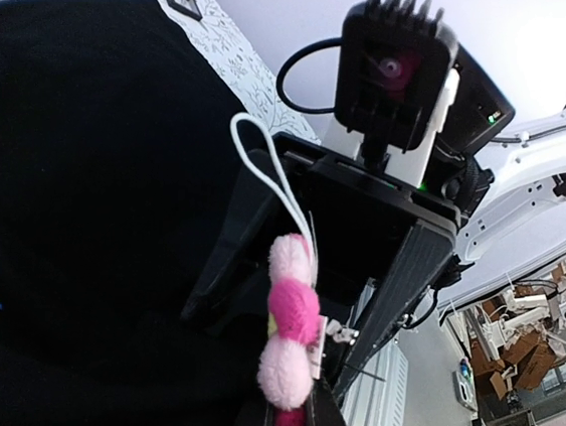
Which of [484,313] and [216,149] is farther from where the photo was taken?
[484,313]

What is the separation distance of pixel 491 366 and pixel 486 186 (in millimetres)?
4214

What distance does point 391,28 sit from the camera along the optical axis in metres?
0.09

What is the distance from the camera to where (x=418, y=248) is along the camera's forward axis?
0.13m

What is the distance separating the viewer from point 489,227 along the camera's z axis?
1.394ft

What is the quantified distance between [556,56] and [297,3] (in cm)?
57.1

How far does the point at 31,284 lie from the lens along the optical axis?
150 millimetres

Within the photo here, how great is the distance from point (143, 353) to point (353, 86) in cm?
18.7

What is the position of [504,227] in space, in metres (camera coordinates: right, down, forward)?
(0.308, 0.021, 0.410)

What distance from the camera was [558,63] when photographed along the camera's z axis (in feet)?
1.65

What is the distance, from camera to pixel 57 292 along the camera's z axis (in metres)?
0.16

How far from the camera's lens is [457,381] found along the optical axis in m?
0.65

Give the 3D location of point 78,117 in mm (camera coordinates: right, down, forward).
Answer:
(-159, -73, 227)

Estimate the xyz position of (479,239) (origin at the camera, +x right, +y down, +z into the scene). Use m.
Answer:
(0.283, 0.039, 0.440)

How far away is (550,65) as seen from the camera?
51.1 centimetres

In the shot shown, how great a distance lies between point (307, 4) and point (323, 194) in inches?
25.88

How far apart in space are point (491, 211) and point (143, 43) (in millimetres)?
498

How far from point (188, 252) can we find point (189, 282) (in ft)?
0.09

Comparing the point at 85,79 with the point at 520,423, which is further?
the point at 520,423

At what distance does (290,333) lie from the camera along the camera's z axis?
7.3 centimetres

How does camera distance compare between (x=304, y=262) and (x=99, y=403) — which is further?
(x=99, y=403)

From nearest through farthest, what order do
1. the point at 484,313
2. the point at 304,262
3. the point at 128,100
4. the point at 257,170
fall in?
the point at 304,262 < the point at 257,170 < the point at 128,100 < the point at 484,313

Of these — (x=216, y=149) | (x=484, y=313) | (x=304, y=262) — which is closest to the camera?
(x=304, y=262)
